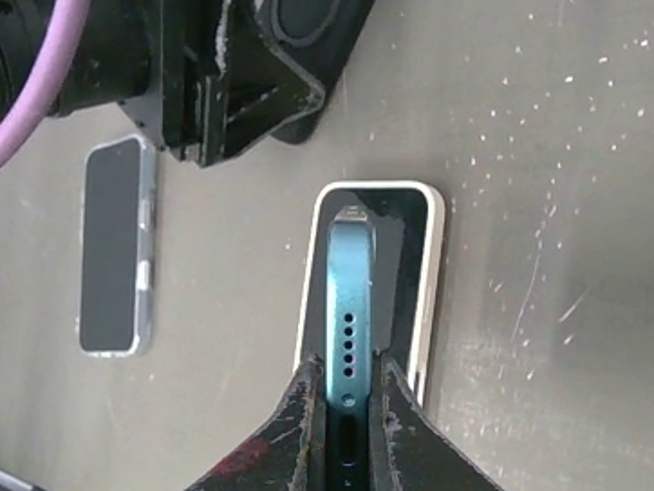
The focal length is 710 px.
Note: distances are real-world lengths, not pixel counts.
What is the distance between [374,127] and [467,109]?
5.5 cm

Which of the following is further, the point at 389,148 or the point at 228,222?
the point at 228,222

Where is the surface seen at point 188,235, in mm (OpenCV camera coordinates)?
(-87, -6, 459)

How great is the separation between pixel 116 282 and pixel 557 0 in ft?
1.081

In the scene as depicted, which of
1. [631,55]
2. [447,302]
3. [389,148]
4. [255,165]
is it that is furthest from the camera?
[255,165]

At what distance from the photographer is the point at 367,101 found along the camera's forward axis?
0.375 metres

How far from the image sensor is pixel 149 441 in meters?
0.461

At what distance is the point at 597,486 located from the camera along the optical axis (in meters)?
0.270

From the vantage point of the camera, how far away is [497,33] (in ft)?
1.076

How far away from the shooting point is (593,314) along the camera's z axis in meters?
0.280

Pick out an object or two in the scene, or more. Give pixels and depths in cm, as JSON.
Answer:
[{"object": "white-rimmed phone", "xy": [414, 260], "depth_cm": 32.7}, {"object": "blue phone", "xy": [351, 287], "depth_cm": 11.5}, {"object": "silver-edged phone", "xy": [116, 248], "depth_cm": 49.2}]

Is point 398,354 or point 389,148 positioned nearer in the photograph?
point 398,354

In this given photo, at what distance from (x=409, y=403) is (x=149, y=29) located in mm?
222

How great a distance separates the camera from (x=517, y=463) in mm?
293

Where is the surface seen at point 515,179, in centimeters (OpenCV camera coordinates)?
(8.4, -2.9, 31.2)

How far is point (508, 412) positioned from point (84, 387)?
336 millimetres

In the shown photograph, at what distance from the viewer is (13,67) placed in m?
0.262

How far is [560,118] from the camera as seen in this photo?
11.87 inches
